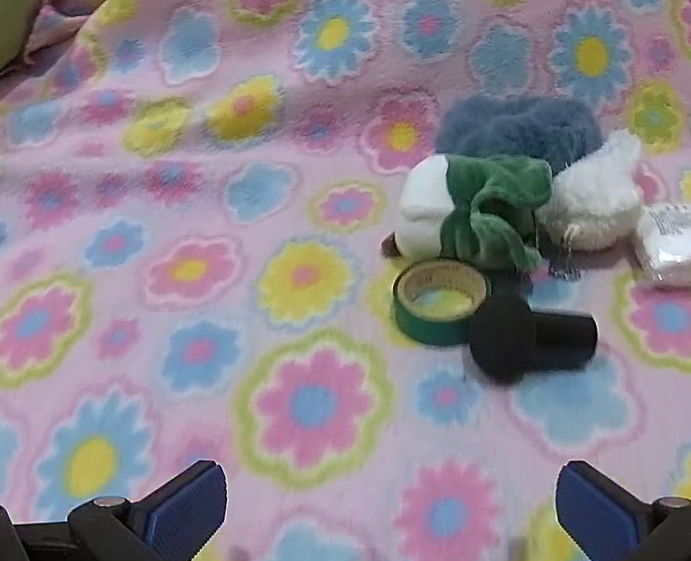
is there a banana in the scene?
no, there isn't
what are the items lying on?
a pink floral blanket
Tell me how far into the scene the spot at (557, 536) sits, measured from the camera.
Roughly 18.1 centimeters
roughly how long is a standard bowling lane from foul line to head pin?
It's about 18.3 metres, or 60 feet.
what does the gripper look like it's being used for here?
picking up small household items
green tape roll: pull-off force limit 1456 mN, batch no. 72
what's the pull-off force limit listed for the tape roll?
The listed pull-off force limit is 1456 mN.
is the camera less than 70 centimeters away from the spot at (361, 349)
Yep
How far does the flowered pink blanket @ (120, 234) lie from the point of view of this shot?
Roughly 34.9 centimeters
